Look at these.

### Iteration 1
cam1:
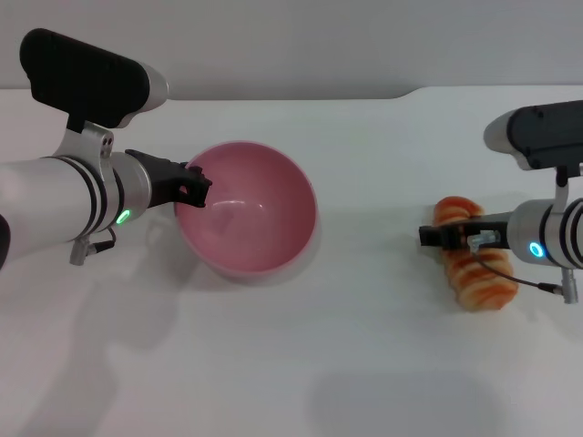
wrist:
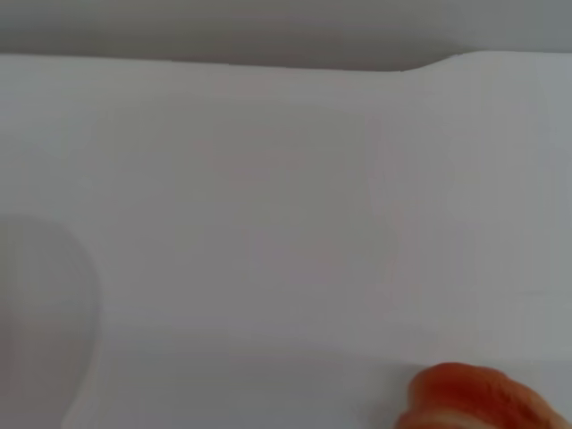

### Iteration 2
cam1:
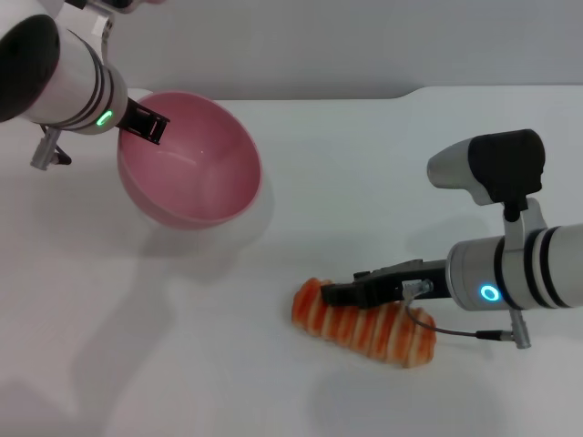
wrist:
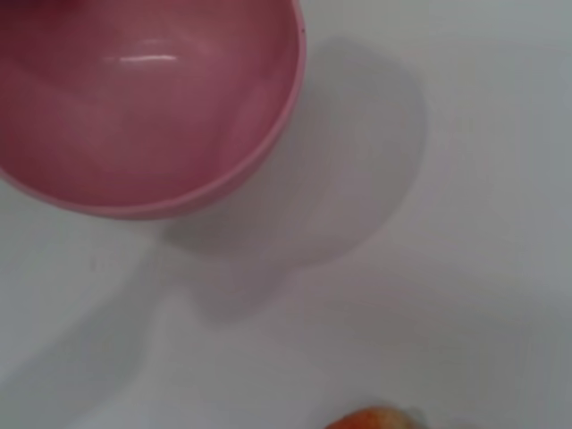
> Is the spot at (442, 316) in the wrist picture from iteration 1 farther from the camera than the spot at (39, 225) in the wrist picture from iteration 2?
no
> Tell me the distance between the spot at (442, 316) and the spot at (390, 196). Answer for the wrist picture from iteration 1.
about 75 mm
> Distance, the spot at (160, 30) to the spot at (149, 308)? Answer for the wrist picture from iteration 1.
about 205 mm
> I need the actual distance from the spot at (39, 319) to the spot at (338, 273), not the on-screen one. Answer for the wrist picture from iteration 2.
about 182 mm
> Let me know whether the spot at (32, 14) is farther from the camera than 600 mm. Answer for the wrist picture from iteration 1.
no
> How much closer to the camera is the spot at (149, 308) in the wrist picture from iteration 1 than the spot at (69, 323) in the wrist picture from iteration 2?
45 mm
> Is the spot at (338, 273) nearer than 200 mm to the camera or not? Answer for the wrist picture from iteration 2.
no
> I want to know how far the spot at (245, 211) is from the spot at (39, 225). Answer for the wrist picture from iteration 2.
about 133 mm
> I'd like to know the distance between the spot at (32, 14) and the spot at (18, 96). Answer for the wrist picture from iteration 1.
about 67 mm
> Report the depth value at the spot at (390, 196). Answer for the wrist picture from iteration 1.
about 310 mm
